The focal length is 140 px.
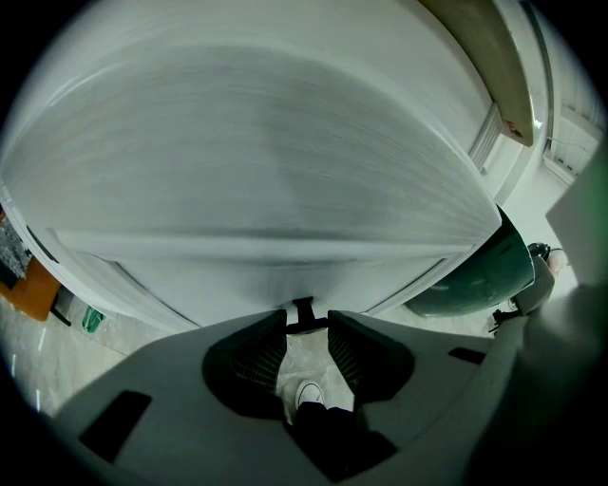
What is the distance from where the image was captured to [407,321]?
26.10 inches

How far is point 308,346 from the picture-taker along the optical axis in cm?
48.2

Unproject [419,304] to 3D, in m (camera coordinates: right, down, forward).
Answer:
(0.654, 0.359, 0.647)

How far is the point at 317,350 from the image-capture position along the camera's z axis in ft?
1.57

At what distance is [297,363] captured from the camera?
0.43 metres

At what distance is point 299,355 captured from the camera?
0.45 m

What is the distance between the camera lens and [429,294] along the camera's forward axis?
57.3 cm

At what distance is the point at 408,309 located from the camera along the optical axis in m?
0.71

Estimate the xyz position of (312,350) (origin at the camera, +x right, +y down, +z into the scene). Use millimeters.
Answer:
(29, 425, 474)

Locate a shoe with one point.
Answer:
(309, 394)

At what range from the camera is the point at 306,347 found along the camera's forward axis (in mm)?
477
